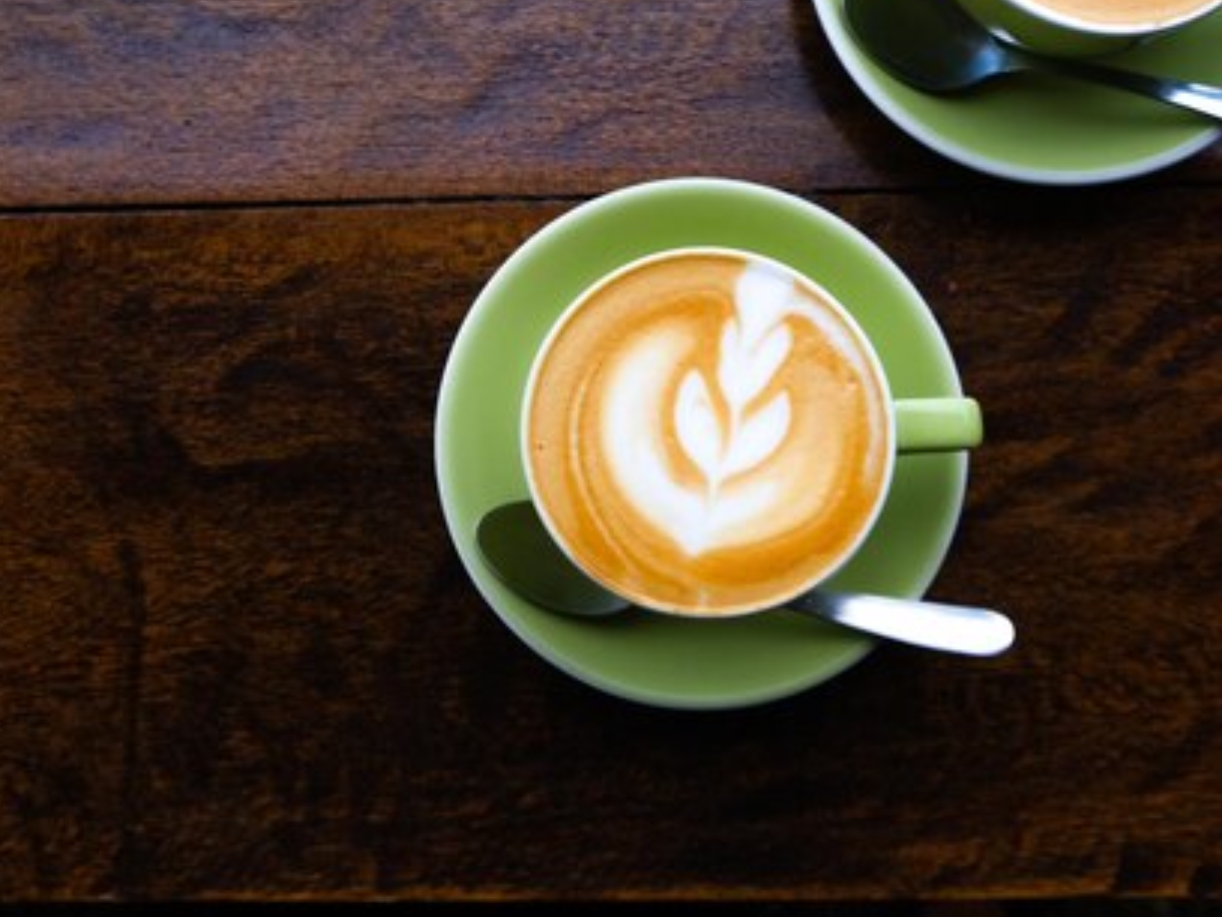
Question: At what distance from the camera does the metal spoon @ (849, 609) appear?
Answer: Close to 69.0 centimeters.

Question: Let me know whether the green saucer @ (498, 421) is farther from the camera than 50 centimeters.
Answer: Yes.

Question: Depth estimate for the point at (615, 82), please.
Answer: The camera is 75.6 centimeters from the point at (615, 82).

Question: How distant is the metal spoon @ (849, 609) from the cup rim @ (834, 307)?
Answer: Close to 8.2 centimeters.

